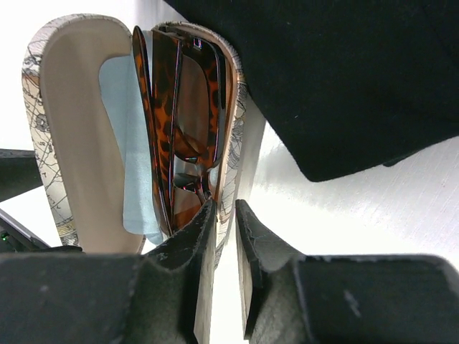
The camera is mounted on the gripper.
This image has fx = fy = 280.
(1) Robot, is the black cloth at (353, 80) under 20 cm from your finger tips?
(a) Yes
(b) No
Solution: (a)
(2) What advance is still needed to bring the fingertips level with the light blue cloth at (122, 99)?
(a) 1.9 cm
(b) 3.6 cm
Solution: (b)
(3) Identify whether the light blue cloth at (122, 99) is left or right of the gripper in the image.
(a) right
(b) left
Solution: (b)
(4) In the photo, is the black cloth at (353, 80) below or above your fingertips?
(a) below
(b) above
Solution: (b)
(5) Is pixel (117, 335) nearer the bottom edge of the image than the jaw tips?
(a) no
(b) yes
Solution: (b)
